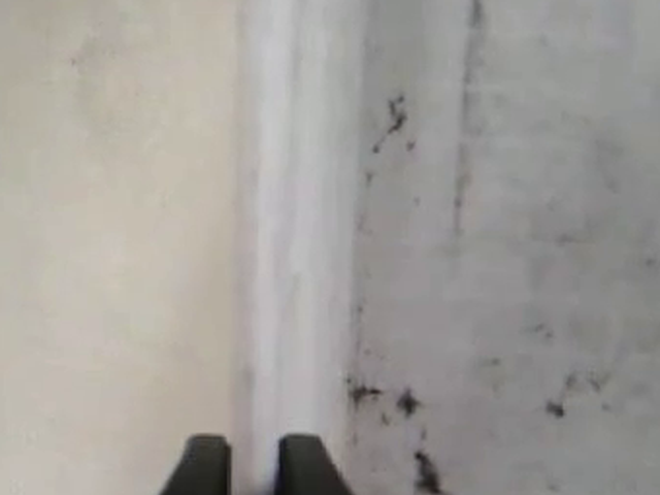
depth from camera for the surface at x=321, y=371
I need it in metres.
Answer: 0.177 metres
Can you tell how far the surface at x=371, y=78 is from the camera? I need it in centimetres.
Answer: 17.4 centimetres
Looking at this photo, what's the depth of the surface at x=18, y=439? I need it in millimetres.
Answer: 189 millimetres
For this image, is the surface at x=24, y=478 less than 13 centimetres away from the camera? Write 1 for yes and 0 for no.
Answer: 0
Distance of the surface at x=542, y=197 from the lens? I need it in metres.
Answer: 0.174 metres
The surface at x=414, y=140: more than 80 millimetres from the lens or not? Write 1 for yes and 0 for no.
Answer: 1
